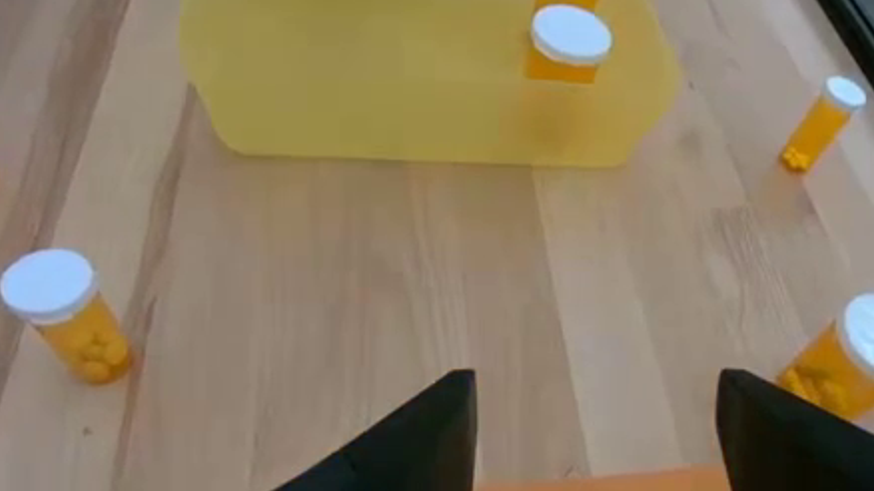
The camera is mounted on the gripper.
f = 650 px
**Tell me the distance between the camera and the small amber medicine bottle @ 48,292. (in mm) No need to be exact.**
~215 millimetres

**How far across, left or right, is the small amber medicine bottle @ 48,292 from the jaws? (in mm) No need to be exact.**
174 millimetres left

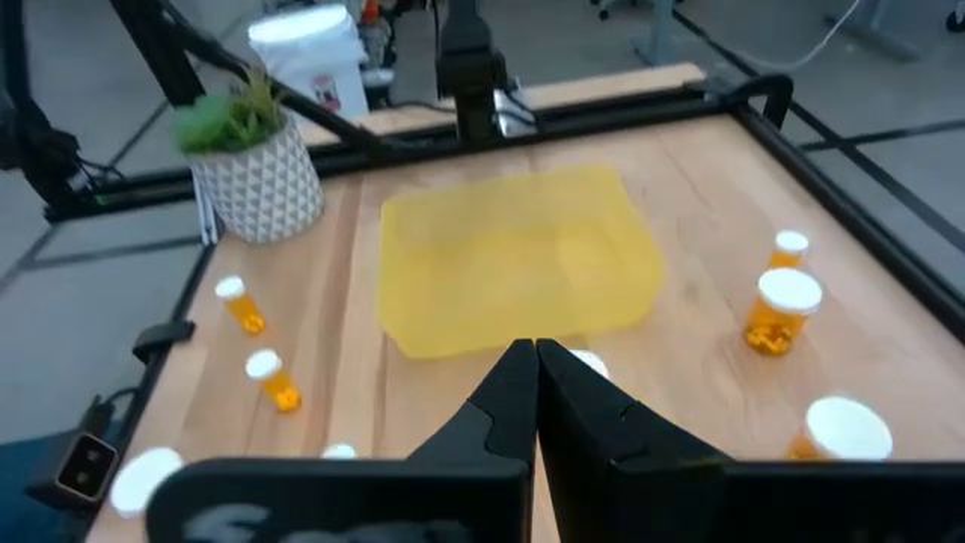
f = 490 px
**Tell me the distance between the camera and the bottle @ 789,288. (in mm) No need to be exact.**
~381 millimetres

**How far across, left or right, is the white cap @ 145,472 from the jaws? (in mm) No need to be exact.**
246 millimetres left

